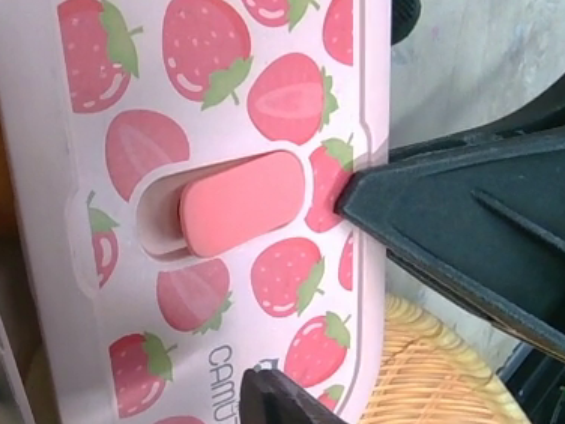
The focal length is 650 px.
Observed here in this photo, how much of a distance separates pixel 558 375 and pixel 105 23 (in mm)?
460

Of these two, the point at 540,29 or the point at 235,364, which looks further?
the point at 540,29

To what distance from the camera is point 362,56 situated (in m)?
0.171

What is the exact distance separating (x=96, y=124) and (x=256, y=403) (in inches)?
2.65

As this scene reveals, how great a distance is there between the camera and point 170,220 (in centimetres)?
14.5

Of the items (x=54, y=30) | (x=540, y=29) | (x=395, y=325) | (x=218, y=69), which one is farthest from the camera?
(x=540, y=29)

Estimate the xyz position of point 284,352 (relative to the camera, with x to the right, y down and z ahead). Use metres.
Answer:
(0.000, 0.038, 0.176)

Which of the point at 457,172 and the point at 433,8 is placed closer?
the point at 457,172

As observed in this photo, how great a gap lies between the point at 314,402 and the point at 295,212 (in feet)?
0.189

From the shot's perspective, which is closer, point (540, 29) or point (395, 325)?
point (395, 325)

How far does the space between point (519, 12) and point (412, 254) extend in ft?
0.768

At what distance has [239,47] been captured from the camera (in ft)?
0.485

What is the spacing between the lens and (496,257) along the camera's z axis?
0.191 metres

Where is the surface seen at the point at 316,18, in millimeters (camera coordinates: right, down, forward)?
(7, -45, 160)

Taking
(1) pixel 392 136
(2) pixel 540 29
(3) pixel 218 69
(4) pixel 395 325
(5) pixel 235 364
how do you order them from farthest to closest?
(2) pixel 540 29, (1) pixel 392 136, (4) pixel 395 325, (5) pixel 235 364, (3) pixel 218 69

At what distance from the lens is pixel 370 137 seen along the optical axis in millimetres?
178

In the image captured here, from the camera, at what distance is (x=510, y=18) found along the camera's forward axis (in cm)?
36.2

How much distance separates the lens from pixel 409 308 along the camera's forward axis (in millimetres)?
269

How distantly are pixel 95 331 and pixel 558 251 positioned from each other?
0.129 meters

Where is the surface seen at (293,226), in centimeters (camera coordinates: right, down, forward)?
(0.2, 0.4, 16.9)

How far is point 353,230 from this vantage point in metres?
0.184

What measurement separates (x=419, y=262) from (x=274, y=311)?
0.043 metres

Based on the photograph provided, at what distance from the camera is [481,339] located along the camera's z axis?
1.366 feet
